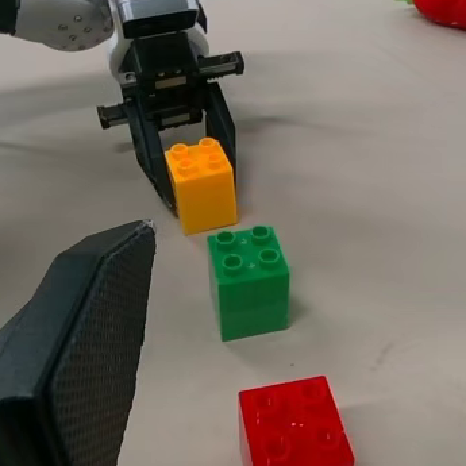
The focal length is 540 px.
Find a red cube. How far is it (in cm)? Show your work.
Pixel: (296, 439)
Edge pixels: (242, 454), (348, 436)
Size in pixels = sqrt((348 - 242)^2 + (454 - 436)^2) = 108 px
Real size: about 3.3 cm
Distance = focal length * real size / size in pixels = 540 * 3.3 / 108 = 16.5 cm
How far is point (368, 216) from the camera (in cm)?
31.5
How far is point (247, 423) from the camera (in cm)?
17.1
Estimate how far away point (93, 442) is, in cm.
6.8
